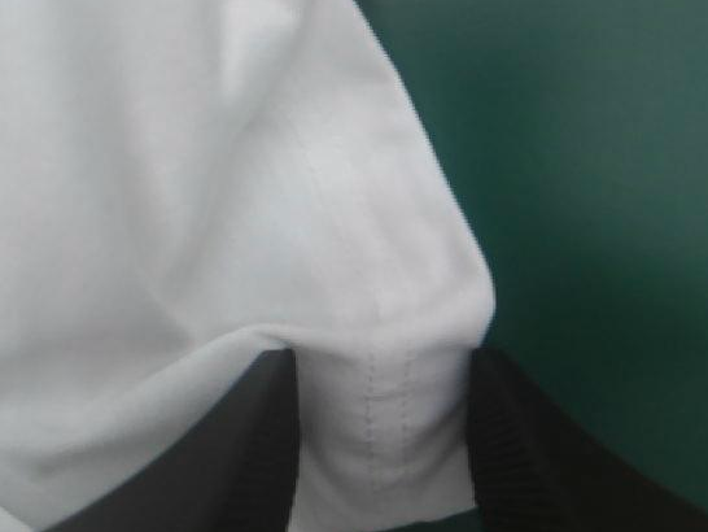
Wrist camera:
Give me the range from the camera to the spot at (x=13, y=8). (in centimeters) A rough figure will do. It's about 12 centimeters away.
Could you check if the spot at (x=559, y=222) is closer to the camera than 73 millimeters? No.
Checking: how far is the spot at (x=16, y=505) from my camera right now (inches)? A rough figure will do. Estimated at 6 inches.
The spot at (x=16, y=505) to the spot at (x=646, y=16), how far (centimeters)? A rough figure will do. That's roughly 17 centimeters.
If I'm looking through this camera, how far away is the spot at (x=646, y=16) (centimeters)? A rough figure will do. Depth: 10 centimeters.
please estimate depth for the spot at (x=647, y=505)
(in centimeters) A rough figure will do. Approximately 7 centimeters.
